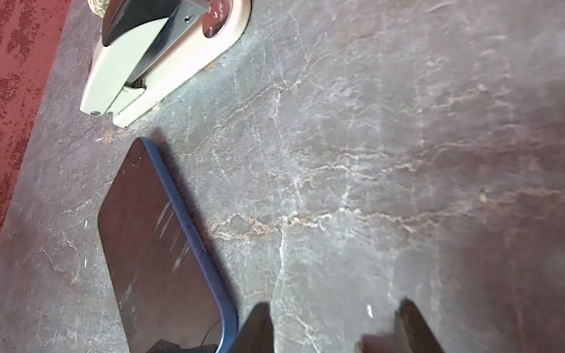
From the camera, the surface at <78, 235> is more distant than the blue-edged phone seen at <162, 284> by 0.12 meters.
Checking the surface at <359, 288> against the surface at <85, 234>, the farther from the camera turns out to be the surface at <85, 234>.
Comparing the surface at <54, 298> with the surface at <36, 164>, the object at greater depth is the surface at <36, 164>.
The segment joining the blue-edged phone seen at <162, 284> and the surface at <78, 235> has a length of 0.15 meters.
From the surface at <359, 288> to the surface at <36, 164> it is 0.44 meters.
